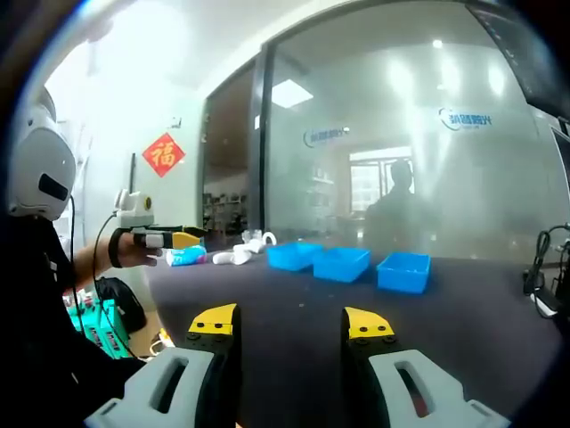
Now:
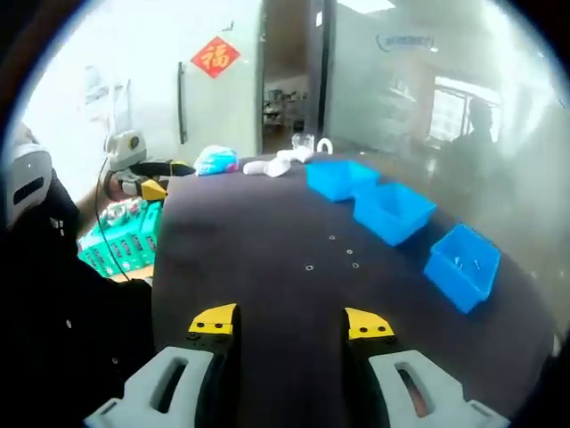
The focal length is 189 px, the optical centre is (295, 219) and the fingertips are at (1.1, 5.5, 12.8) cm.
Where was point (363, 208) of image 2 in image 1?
[320, 266]
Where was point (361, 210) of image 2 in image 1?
[319, 268]
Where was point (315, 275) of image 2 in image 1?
[306, 308]
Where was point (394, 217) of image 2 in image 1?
[343, 261]
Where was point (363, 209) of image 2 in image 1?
[320, 268]
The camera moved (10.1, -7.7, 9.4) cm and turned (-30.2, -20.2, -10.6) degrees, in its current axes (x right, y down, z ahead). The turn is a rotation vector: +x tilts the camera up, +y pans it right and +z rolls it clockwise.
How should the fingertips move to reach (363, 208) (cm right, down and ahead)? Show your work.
Same point in image 1: (320, 266)
Lens distortion: too large to triangulate
Estimated depth ~ 32.9 cm
Right of the camera ~ 12.5 cm
Down from the camera ~ -2.1 cm
From the fingertips = (right, down, depth) - fingertips = (12.5, -2.1, 32.9) - (1.1, 5.5, 12.8) = (11.4, -7.6, 20.1) cm
Between the fingers? no
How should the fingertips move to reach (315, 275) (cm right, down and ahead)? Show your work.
Same point in image 1: (306, 308)
Lens distortion: too large to triangulate
Estimated depth ~ 24.2 cm
Right of the camera ~ 2.7 cm
Down from the camera ~ 7.4 cm
From the fingertips = (right, down, depth) - fingertips = (2.7, 7.4, 24.2) - (1.1, 5.5, 12.8) = (1.6, 1.9, 11.4) cm
Between the fingers? no
